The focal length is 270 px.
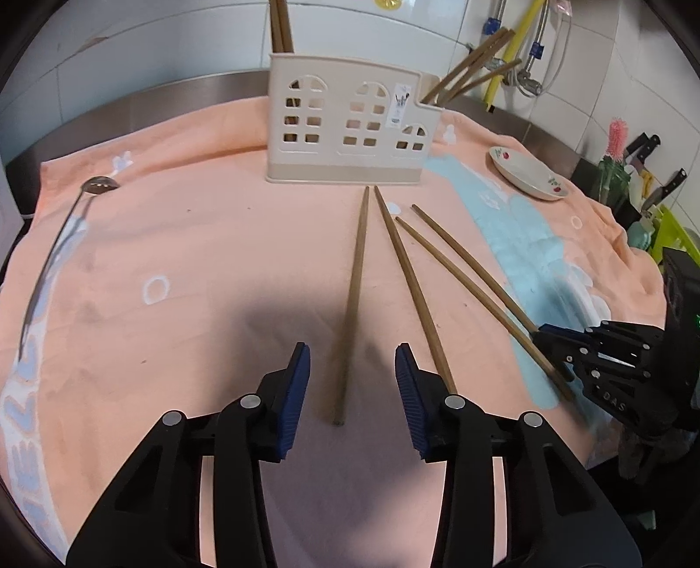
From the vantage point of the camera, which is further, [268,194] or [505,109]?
[505,109]

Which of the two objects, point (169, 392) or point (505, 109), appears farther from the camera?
point (505, 109)

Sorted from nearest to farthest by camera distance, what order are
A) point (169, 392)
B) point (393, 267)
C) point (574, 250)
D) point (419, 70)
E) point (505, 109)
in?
point (169, 392) < point (393, 267) < point (574, 250) < point (419, 70) < point (505, 109)

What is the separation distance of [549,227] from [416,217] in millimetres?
249

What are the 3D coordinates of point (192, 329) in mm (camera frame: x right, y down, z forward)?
(-103, 30, 150)

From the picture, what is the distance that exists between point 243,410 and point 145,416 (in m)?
0.100

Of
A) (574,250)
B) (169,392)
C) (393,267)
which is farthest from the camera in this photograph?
(574,250)

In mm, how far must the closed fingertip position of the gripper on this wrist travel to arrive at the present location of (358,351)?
34

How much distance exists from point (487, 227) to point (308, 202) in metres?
0.208

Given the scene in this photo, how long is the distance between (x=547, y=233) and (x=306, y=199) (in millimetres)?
341

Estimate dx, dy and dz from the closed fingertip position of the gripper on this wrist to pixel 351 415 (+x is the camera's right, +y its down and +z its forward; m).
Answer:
(0.000, 0.039, 0.006)

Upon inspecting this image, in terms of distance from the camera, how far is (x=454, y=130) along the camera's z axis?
43.8 cm

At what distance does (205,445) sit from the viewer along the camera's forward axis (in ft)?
0.203

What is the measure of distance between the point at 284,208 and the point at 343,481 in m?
0.225

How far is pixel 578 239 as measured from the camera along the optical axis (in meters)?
0.333

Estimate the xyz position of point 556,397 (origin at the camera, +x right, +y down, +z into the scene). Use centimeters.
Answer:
(16.4, 9.2, 15.5)

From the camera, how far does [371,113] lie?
231mm

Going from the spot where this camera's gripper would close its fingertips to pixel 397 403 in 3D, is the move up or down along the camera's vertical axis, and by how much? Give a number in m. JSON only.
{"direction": "down", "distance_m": 0.036}

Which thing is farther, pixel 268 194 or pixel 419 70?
pixel 419 70

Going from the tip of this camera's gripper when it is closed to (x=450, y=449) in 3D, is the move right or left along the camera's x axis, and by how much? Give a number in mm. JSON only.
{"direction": "right", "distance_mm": 28}

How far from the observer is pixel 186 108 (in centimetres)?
25.0

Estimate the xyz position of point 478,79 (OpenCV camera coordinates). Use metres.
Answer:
(0.141, -0.226, 0.212)

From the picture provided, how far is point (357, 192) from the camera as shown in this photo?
282mm

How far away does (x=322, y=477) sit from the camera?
11.1cm

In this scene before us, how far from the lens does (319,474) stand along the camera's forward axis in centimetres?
11.2

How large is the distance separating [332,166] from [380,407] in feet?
0.786

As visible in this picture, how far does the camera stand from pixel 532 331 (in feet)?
0.632
